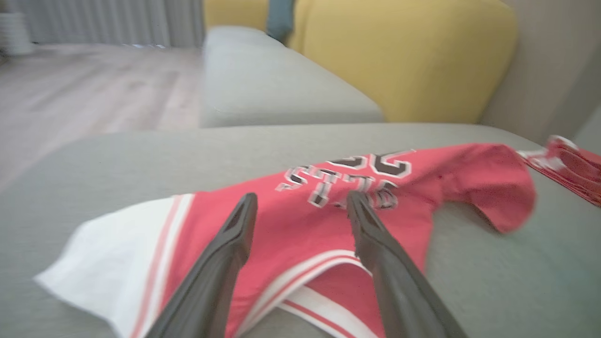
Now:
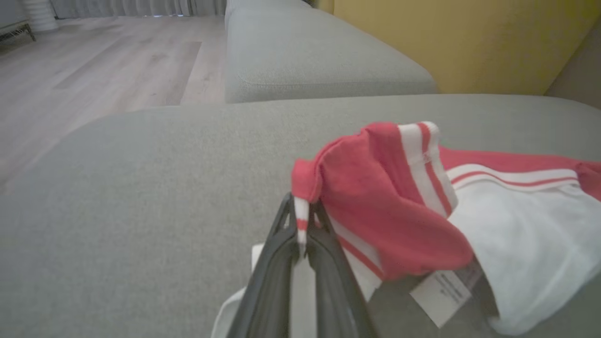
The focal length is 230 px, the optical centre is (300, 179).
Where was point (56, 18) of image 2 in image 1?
[33, 42]
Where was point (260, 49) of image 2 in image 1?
[232, 83]
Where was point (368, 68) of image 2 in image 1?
[325, 101]
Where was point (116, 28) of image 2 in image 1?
[94, 55]
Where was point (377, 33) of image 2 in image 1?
[338, 71]
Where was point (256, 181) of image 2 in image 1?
[215, 187]
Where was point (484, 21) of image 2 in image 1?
[417, 65]
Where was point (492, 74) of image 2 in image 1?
[427, 107]
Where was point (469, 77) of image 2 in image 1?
[409, 110]
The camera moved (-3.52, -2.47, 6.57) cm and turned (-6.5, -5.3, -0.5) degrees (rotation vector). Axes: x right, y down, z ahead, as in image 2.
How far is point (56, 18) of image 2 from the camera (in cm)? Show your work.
In image 1: (33, 42)
Lens distortion: too large to triangulate
Depth ≈ 256.5 cm
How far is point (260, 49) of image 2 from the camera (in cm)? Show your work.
In image 1: (232, 83)
Lens distortion: small
With the camera's turn undone = (232, 83) rotated by (6.5, 5.3, 0.5) degrees = (252, 53)
Parallax in x = 252 − 260 = -8 px, too small to triangulate
Depth ≈ 61.5 cm
